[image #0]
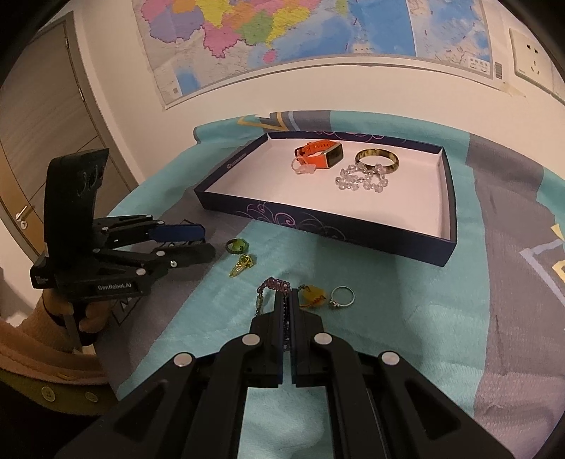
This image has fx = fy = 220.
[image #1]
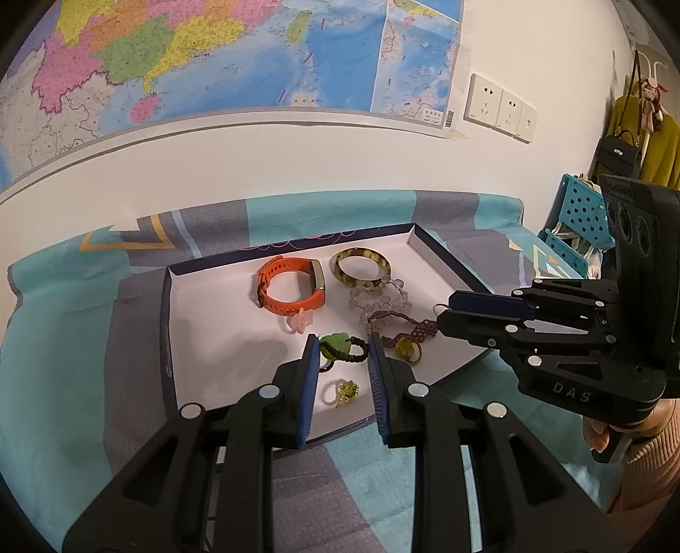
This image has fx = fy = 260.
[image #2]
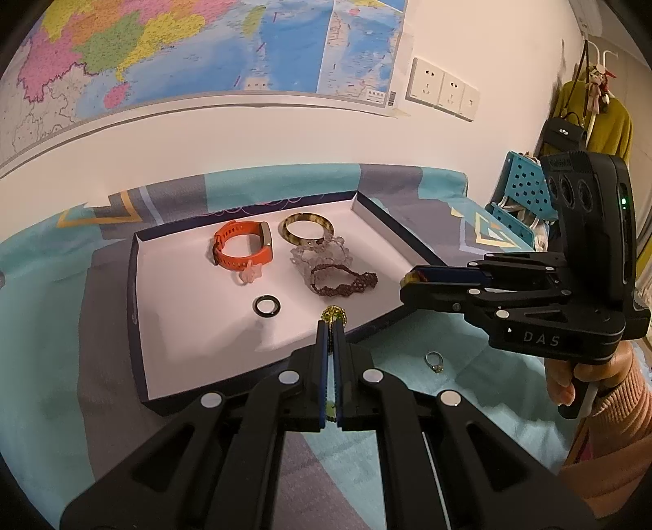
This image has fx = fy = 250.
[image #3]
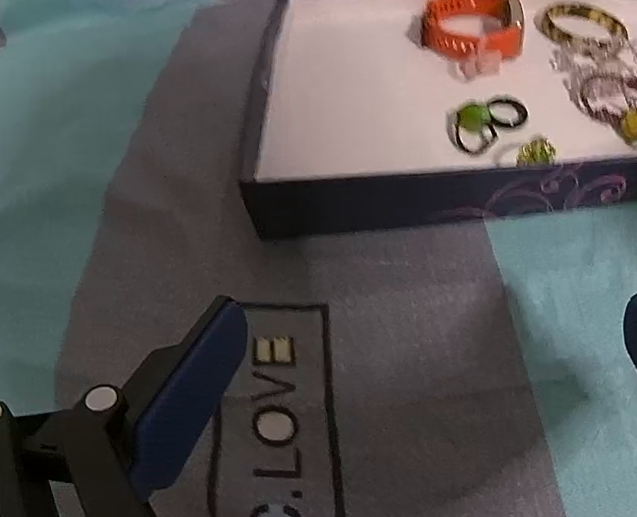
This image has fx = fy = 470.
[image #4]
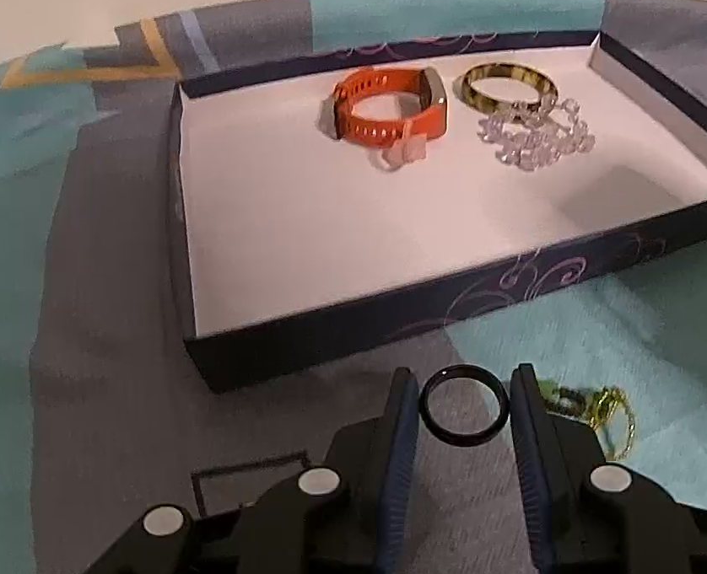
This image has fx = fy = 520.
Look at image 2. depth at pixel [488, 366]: 193 millimetres
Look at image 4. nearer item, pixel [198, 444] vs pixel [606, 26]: pixel [198, 444]
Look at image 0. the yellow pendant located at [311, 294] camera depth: 154 millimetres
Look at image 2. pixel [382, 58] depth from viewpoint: 299 millimetres
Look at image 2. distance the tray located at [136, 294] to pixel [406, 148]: 500 millimetres
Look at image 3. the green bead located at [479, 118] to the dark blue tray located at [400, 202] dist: 67 millimetres
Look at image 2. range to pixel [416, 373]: 185 millimetres
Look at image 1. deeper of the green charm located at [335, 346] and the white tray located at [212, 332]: the white tray
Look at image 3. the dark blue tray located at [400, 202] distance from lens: 165 millimetres
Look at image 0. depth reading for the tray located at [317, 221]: 189 millimetres
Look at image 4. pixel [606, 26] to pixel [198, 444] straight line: 446 millimetres
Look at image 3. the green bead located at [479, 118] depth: 194 millimetres
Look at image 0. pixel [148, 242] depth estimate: 263 millimetres
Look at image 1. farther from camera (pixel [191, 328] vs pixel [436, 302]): pixel [436, 302]
